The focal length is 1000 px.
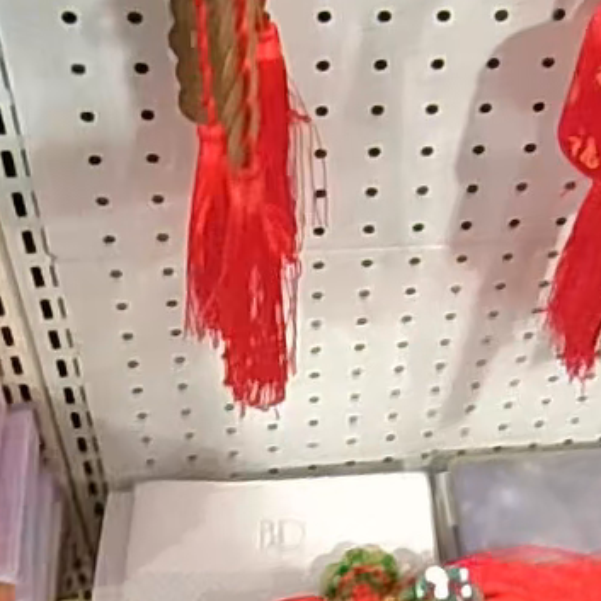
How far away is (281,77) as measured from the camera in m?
0.382

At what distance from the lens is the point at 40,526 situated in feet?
1.895

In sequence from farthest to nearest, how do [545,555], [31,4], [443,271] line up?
[545,555], [443,271], [31,4]

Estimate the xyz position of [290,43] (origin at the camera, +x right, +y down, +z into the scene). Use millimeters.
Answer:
(-4, -106, 408)

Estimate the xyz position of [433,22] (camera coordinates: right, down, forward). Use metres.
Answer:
(0.055, -0.116, 0.406)

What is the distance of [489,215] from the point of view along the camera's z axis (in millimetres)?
493

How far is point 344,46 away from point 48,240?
0.578 feet

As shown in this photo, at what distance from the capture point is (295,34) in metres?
0.405

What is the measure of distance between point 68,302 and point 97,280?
2.4 centimetres

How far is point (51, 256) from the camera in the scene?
50.2 centimetres

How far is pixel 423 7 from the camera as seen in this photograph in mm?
401

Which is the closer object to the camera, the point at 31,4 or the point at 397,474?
the point at 31,4

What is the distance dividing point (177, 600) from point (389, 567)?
116 mm

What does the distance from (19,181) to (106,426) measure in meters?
0.188

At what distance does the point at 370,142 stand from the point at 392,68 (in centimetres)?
4.2

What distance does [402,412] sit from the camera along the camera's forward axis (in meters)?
0.627

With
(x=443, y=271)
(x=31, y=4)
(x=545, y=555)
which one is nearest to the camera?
(x=31, y=4)

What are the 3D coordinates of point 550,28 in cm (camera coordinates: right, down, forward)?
(10.6, -11.6, 40.8)

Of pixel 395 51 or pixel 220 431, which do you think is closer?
pixel 395 51

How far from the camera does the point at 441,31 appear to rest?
40.9cm

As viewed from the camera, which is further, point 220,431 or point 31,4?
point 220,431

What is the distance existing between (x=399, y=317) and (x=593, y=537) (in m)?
0.189

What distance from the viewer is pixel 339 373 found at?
0.587 m
